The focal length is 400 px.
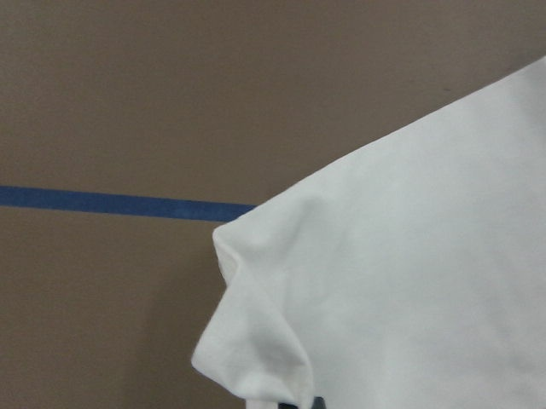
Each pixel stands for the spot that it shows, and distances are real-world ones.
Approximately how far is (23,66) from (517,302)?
0.932 ft

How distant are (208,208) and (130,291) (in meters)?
0.055

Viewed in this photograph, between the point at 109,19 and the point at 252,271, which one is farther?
the point at 109,19

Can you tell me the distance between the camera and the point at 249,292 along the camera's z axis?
0.176 meters

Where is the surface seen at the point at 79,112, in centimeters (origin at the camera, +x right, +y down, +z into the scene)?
(-10.0, -4.9, 20.5)

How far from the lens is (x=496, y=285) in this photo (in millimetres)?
204

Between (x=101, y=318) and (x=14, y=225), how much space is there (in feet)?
0.206

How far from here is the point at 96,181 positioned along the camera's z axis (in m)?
0.200

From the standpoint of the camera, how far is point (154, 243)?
0.198 meters

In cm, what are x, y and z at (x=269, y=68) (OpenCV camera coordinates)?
(-0.2, -7.6, 21.7)

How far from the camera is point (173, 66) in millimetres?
213

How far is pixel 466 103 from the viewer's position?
223mm

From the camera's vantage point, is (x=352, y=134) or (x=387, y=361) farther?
(x=352, y=134)

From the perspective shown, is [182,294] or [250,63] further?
[250,63]

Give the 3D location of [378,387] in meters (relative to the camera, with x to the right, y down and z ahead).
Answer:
(0.050, 0.086, 0.189)

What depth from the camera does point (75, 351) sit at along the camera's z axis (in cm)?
18.7

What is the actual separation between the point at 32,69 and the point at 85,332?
0.452 ft

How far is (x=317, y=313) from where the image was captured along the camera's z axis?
18.9 centimetres

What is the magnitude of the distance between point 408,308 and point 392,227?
41mm

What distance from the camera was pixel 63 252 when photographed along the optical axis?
0.635 feet

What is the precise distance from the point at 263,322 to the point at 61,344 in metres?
0.098
